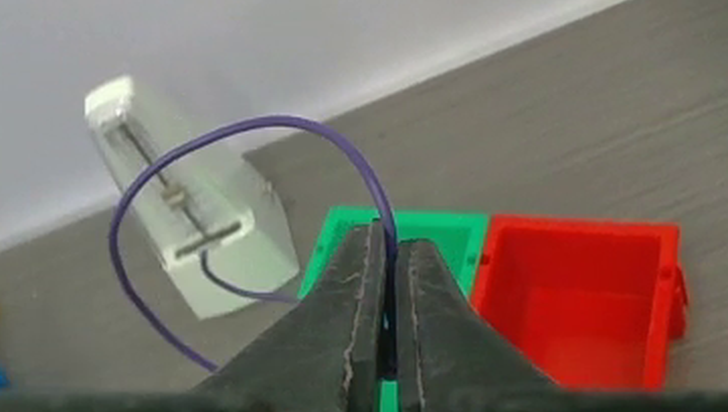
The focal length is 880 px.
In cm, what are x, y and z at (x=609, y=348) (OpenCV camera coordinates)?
(16.1, 9.3, 56.8)

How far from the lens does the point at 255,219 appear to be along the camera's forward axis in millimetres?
679

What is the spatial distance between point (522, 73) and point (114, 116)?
0.343 meters

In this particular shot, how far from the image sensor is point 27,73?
2.460 ft

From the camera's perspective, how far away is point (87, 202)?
0.855 m

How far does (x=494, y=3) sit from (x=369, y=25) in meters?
0.114

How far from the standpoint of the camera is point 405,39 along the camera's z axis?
0.782m

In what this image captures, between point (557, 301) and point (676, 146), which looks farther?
point (676, 146)

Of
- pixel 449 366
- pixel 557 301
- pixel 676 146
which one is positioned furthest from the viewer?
pixel 676 146

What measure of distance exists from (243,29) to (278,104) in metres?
0.091

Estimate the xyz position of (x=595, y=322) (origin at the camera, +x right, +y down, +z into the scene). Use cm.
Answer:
(15.5, 7.7, 58.3)

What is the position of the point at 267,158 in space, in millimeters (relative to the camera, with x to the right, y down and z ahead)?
(-86, -44, 801)

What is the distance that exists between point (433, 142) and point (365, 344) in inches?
25.46

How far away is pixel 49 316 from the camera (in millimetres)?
788

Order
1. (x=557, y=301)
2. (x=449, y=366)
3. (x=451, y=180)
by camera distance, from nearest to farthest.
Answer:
(x=449, y=366) < (x=557, y=301) < (x=451, y=180)

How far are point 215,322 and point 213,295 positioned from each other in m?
0.026

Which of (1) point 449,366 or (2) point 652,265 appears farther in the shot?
(2) point 652,265

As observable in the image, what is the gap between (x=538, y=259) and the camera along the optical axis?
57.9 centimetres

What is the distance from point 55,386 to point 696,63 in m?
0.582

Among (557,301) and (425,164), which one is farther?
(425,164)

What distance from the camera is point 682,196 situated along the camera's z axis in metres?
0.616

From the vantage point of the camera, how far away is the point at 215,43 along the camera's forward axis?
0.755m

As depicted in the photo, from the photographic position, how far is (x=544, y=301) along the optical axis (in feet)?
1.980
